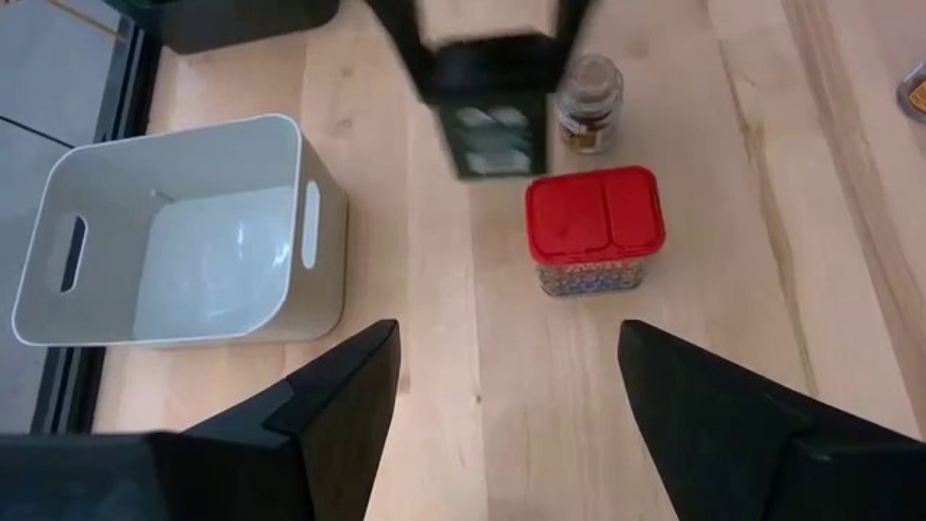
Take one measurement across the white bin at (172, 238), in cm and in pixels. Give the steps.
True size ≈ 20.4 cm
Edge pixels: (32, 233), (344, 227)
Size in the image = √((344 − 32)² + (233 − 227)²) = 312 px
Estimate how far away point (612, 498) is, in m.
0.264
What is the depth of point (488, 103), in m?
0.215
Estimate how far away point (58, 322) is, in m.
0.308
